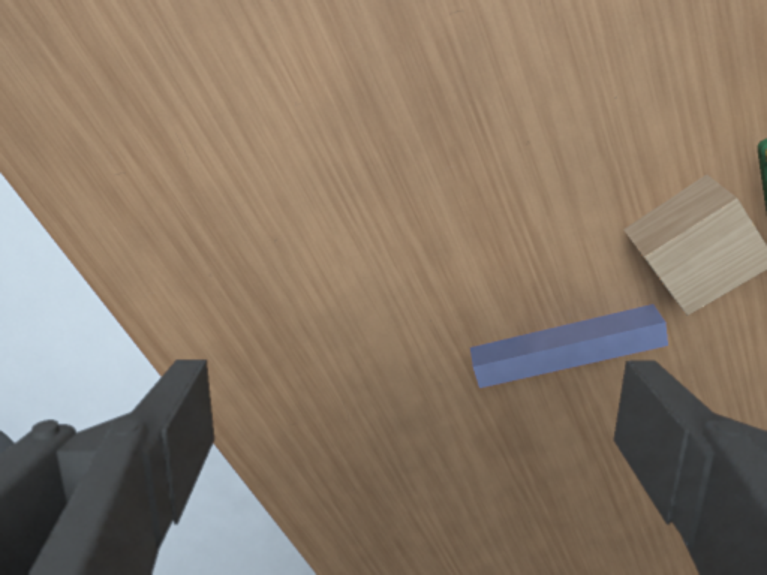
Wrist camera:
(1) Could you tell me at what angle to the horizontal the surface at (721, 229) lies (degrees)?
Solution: 0 deg
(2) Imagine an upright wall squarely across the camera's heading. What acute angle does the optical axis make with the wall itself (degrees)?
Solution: 30 deg
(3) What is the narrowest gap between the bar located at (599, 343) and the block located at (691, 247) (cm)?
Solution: 1.1 cm
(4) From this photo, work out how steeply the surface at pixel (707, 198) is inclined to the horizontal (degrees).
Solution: 90 deg
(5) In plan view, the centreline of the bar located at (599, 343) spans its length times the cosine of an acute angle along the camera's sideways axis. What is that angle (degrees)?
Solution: 18 deg
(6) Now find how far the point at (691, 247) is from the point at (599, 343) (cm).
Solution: 6.2 cm
